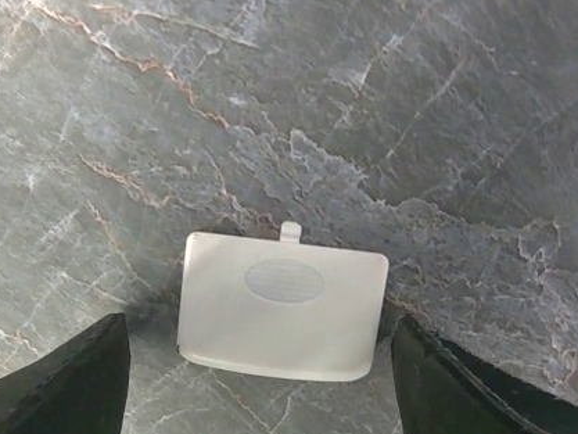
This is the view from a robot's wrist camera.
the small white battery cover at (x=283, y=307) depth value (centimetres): 15
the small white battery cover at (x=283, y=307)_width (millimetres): 50
